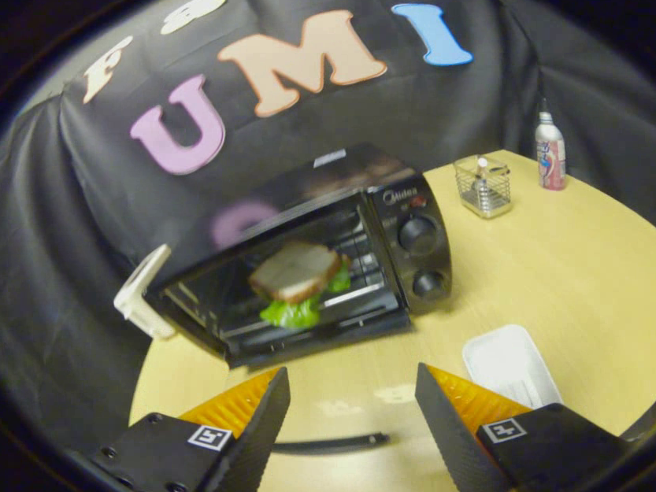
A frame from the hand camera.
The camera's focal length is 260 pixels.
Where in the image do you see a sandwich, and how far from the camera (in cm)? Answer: column 297, row 284, 29.1 cm
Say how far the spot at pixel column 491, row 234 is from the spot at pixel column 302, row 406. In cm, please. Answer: 42.0 cm
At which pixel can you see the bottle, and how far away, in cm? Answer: column 550, row 152, 34.7 cm
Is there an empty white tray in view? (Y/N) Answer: Y
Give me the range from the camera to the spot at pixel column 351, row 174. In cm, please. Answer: 25.6 cm
